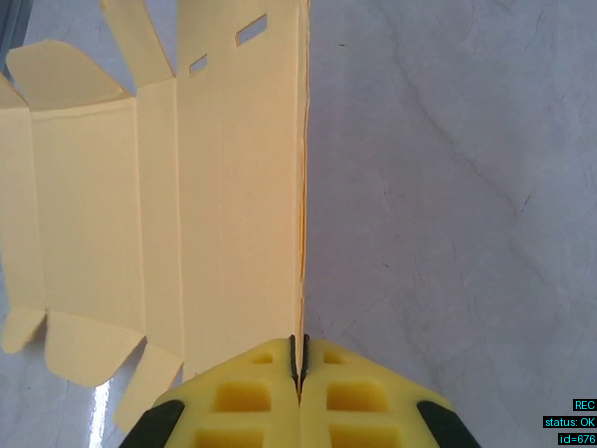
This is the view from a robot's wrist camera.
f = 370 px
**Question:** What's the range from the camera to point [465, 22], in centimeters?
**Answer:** The camera is 34.5 cm from point [465, 22].

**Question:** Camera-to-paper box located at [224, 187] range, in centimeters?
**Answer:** Somewhere near 14.5 cm.

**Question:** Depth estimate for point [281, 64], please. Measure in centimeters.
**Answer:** Maybe 10.4 cm.

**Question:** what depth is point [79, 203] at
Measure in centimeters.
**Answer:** 22.7 cm.

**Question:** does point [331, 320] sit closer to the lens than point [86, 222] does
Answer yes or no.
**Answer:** No.

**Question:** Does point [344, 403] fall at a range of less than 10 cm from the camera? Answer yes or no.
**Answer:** Yes.

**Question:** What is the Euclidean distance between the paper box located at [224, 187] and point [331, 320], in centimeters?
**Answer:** Somewhere around 16.3 cm.

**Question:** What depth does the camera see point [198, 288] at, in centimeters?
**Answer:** Estimated at 17.6 cm.

